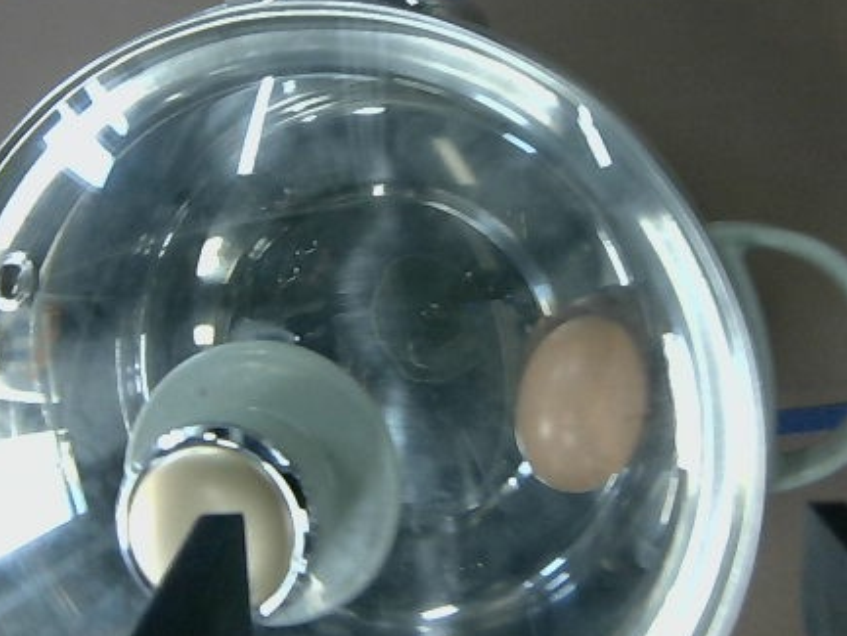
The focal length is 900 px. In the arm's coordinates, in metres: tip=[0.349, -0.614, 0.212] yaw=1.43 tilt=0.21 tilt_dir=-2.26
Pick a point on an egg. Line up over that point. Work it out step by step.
Egg: at (581, 411)
Going straight down, the gripper lands at: (562, 384)
Error right in the picture ~ 0.006 m
Error up in the picture ~ -0.008 m
Picture right, in the arm's axes = (cos(yaw), sin(yaw)) = (cos(1.43), sin(1.43)) = (0.140, 0.990)
Picture up, in the arm's axes = (-sin(yaw), cos(yaw)) = (-0.990, 0.140)
Move = error right * picture right + error up * picture up = 0.006 * (0.140, 0.990) + (-0.008) * (-0.990, 0.140) = (0.009, 0.005) m
Goal = tip + move = (0.349, -0.614) + (0.009, 0.005) = (0.358, -0.609) m
Length of the move = sqrt(0.009**2 + 0.005**2) = 0.010 m
Already lined up (within 0.02 m)? 0.010 < 0.02, so yes
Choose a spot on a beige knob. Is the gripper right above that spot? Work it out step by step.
Beige knob: at (190, 484)
Going straight down, the gripper lands at: (562, 384)
Error right in the picture ~ -0.070 m
Error up in the picture ~ 0.000 m
Picture right, in the arm's axes = (cos(yaw), sin(yaw)) = (cos(1.43), sin(1.43)) = (0.140, 0.990)
Picture up, in the arm's axes = (-sin(yaw), cos(yaw)) = (-0.990, 0.140)
Move = error right * picture right + error up * picture up = -0.070 * (0.140, 0.990) + 0.000 * (-0.990, 0.140) = (-0.010, -0.069) m
Goal = tip + move = (0.349, -0.614) + (-0.010, -0.069) = (0.339, -0.683) m
Length of the move = sqrt((-0.010)**2 + (-0.069)**2) = 0.070 m
Lined up (within 0.02 m)? 0.070 >= 0.02, so no
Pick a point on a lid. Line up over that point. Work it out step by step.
Lid: at (446, 300)
Going straight down, the gripper lands at: (562, 384)
Error right in the picture ~ -0.041 m
Error up in the picture ~ 0.025 m
Picture right, in the arm's axes = (cos(yaw), sin(yaw)) = (cos(1.43), sin(1.43)) = (0.140, 0.990)
Picture up, in the arm's axes = (-sin(yaw), cos(yaw)) = (-0.990, 0.140)
Move = error right * picture right + error up * picture up = -0.041 * (0.140, 0.990) + 0.025 * (-0.990, 0.140) = (-0.030, -0.037) m
Goal = tip + move = (0.349, -0.614) + (-0.030, -0.037) = (0.319, -0.651) m
Length of the move = sqrt((-0.030)**2 + (-0.037)**2) = 0.048 m
Already lined up (within 0.02 m)? 0.048 >= 0.02, so no
